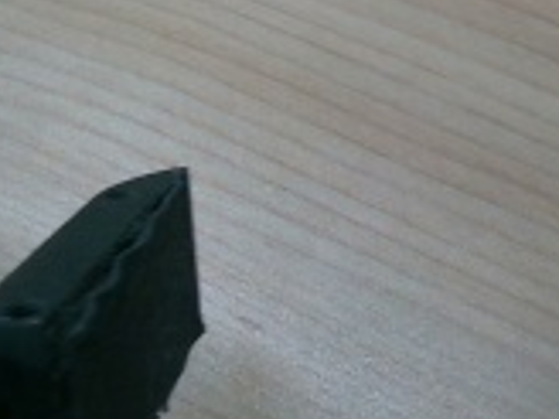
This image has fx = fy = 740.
Am I right that the point at x=270, y=274 is closer to the camera than the point at x=90, y=42, or not? (yes/no) Answer: yes
Camera distance of the point at x=540, y=69 in centimeters? Digits only. Answer: 14.1
How far off is the point at x=90, y=42 from the point at x=349, y=202 in centimeters? Digits only. Answer: 6.5
How far does the point at x=383, y=195 sit from the point at x=540, y=137 in centimeters? Digits only. Answer: 3.2
